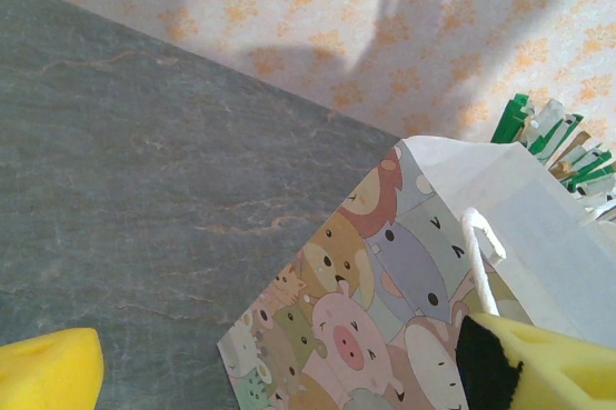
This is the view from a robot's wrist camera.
Q1. If the gripper moves 9 cm in the direction it points, is it still short of the white paper bag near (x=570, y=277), or not? (yes/no)
A1. Yes

Q2. Should you shift left or right to be lined up with the white paper bag?
A2. Right

